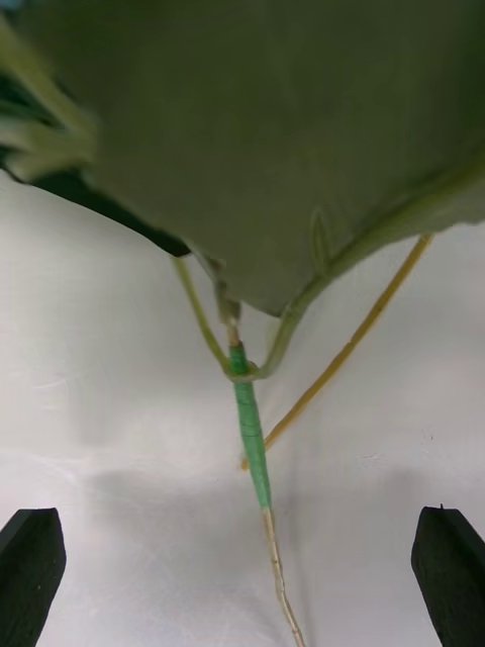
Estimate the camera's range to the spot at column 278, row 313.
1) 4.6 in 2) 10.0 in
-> 1
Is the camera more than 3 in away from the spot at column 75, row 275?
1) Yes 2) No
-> 1
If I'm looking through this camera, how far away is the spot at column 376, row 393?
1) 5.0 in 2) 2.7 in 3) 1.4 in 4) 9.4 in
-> 1
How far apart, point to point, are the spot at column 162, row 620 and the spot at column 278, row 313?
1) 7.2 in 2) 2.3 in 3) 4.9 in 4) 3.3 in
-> 3
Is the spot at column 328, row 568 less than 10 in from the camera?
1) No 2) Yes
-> 2
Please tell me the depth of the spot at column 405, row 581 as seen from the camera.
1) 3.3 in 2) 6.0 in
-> 2
